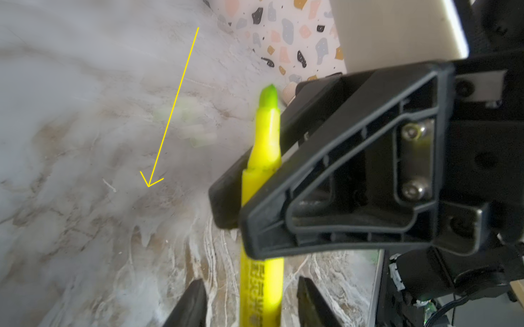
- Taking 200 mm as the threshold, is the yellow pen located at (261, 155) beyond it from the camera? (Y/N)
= N
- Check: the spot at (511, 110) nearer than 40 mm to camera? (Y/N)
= N
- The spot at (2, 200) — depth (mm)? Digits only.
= 182
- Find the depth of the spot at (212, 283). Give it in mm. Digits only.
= 233
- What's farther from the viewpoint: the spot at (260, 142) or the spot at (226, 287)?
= spot at (226, 287)
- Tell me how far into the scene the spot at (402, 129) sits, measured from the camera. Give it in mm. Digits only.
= 92
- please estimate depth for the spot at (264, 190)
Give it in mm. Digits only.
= 79
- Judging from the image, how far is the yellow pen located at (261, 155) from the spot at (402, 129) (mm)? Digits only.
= 54
